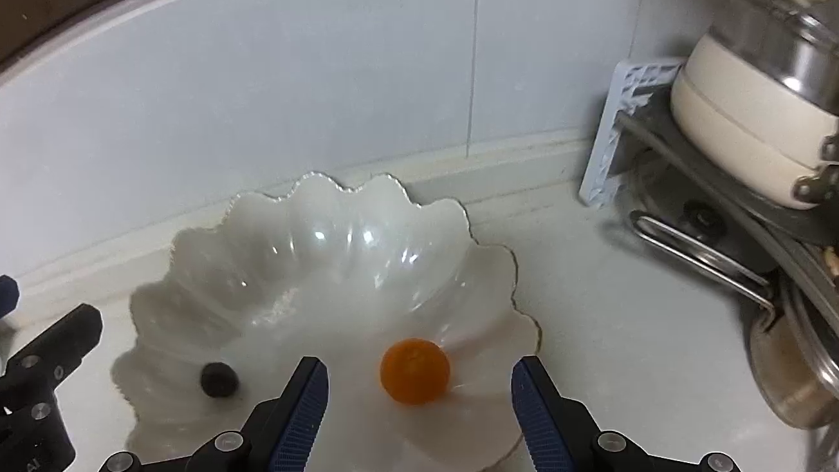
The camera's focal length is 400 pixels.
<question>From the camera's view, a person staring at the orange near (415, 370) hears 'look at the small dark round fruit near (219, 380)'. Which way do they turn, left or right?</question>
<answer>left</answer>
<question>Would lifting the small dark round fruit near (219, 380) straight up in the picture leave it on the right side of the image?</question>
<answer>no</answer>
